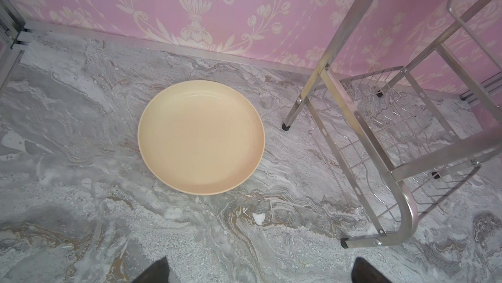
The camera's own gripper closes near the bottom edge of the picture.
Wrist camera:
Operator: I want to know how far the dish rack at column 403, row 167 is from the camera.
[A] 4.3 cm
[B] 19.9 cm
[C] 9.2 cm
Robot: [B]
Operator: I want to know how far the plain cream-yellow plate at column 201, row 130 is from the camera.
[A] 47.1 cm
[B] 33.6 cm
Robot: [B]
Operator: If the gripper were to line up with the dish rack, would it shift left or right?
[A] left
[B] right
Robot: [B]
